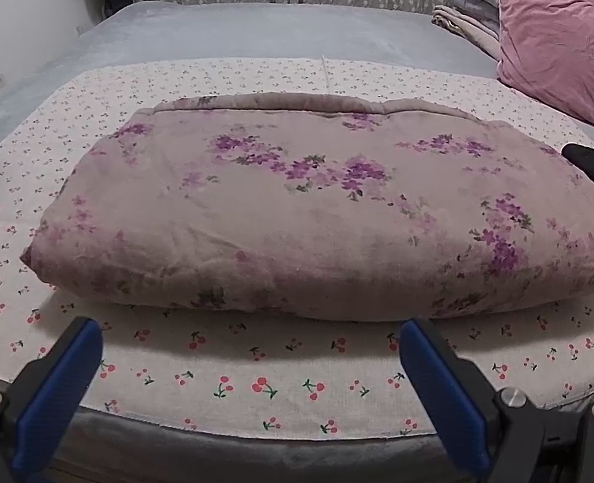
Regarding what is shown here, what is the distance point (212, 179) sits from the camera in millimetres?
285

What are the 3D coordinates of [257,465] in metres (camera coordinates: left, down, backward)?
(0.022, 0.151, -0.217)

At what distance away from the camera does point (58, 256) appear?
0.748ft

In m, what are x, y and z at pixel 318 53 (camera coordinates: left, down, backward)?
(-0.060, -0.440, -0.795)

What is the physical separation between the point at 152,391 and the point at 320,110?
0.37 metres

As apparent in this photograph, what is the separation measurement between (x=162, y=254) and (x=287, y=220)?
0.09m

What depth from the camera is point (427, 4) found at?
2006 mm

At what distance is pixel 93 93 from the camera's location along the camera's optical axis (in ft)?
2.05

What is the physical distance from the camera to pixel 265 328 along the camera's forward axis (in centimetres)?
28.2

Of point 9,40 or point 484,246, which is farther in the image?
point 9,40

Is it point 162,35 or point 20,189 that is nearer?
point 20,189

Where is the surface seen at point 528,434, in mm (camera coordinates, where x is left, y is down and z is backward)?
(-53, 43, -62)

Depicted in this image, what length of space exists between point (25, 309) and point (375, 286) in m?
0.30

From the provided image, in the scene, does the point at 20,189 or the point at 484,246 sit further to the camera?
the point at 20,189

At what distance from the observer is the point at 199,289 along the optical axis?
23.8cm

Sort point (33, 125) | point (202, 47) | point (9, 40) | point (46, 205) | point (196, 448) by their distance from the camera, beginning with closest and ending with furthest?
1. point (196, 448)
2. point (46, 205)
3. point (33, 125)
4. point (202, 47)
5. point (9, 40)

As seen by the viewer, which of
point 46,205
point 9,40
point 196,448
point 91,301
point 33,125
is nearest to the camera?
point 196,448

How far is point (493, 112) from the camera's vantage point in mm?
618

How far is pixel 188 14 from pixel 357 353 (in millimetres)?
1474

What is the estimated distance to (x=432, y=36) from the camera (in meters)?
1.08

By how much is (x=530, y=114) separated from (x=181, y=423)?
808mm

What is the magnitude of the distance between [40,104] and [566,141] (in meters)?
1.07

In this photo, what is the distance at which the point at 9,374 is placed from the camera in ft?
0.72
